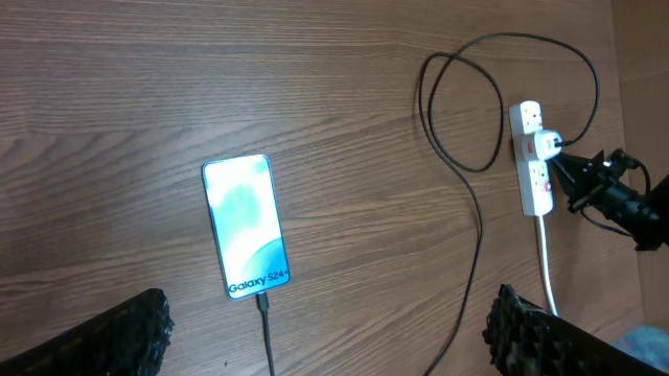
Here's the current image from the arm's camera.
Carrying the white adapter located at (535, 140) to the phone means a horizontal move to the left in the frame.
toward the white adapter, the camera-relative depth direction for the phone: farther
